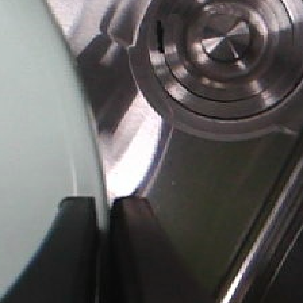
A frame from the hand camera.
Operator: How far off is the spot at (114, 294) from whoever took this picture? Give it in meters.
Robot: 0.102 meters
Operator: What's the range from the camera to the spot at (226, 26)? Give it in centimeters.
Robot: 44.3 centimeters
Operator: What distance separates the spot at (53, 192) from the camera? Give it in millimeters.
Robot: 138 millimeters
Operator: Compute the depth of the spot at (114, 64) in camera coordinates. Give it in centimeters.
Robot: 45.7 centimeters
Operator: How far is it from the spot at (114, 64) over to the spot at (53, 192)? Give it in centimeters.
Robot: 32.6 centimeters
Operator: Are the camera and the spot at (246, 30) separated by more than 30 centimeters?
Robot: Yes
